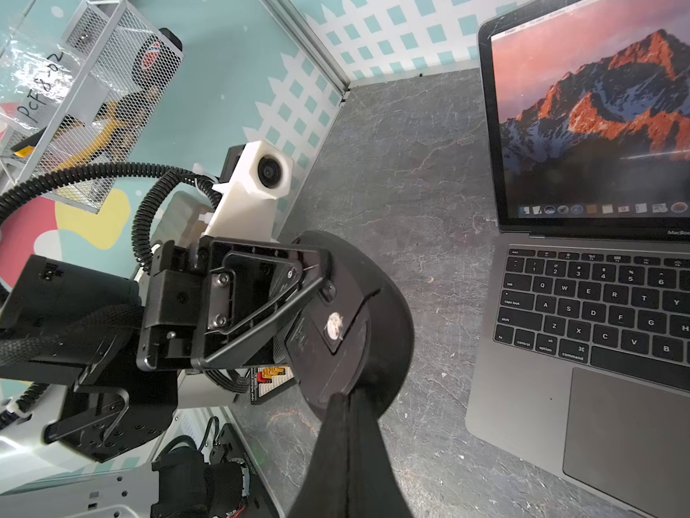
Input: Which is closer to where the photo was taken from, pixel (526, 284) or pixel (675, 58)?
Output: pixel (675, 58)
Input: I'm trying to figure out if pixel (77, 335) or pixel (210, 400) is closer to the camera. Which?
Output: pixel (77, 335)
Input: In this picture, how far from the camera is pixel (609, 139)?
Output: 9.8 inches
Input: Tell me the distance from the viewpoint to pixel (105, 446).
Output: 9.1 inches
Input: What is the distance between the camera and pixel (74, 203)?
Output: 15.4 inches
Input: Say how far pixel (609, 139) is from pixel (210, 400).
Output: 26.1 inches
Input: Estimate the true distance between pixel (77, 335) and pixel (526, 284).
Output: 15.4 inches
